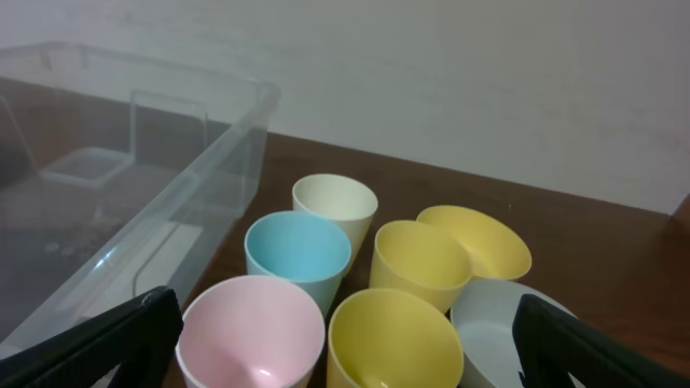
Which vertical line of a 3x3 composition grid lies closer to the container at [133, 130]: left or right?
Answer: Left
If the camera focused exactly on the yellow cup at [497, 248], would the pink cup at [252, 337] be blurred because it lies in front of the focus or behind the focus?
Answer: In front of the focus
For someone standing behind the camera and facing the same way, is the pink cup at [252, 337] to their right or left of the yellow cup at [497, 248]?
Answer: Left
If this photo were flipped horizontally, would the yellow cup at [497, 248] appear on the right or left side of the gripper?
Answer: Left
